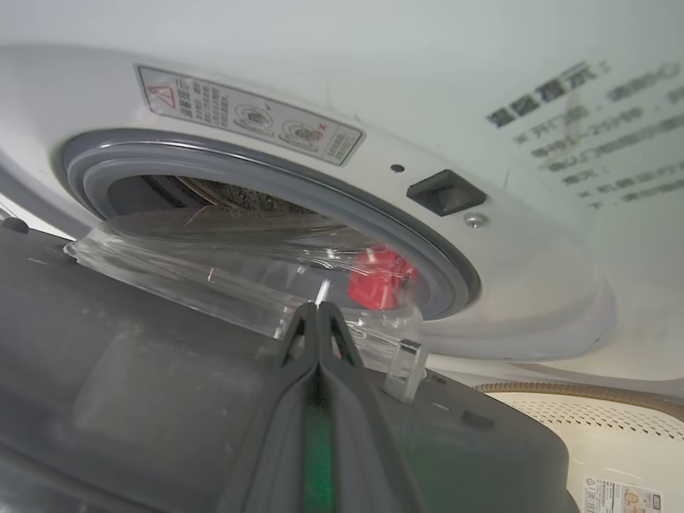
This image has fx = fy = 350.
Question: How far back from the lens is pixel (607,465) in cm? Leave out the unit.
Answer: 44.5

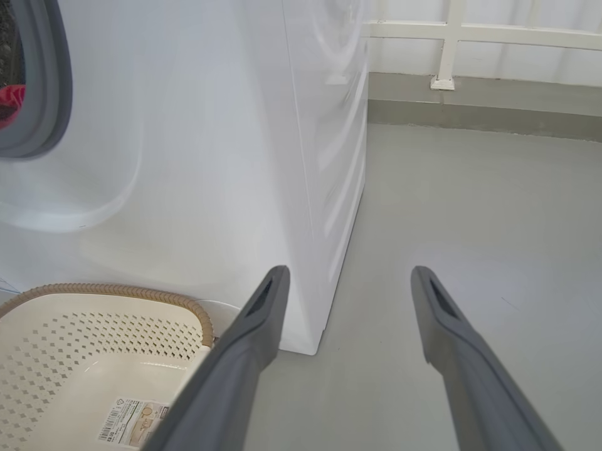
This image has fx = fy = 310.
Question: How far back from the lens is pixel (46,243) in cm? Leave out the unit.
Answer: 36.5

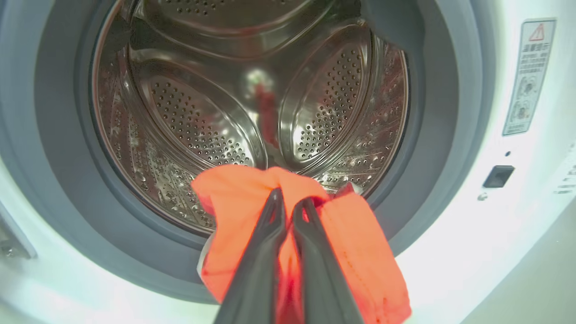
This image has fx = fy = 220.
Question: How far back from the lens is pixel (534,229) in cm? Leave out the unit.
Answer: 20.2

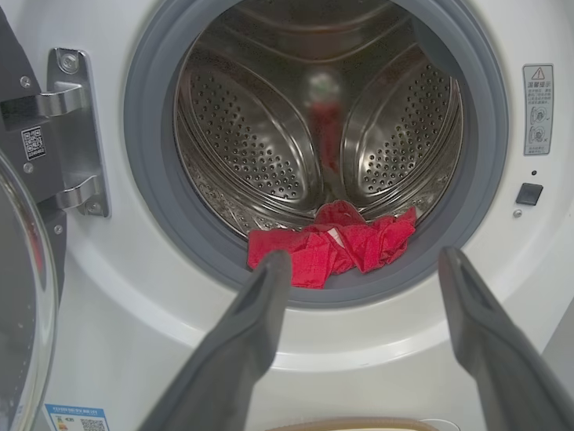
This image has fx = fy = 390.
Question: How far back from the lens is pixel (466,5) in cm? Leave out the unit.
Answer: 25.8

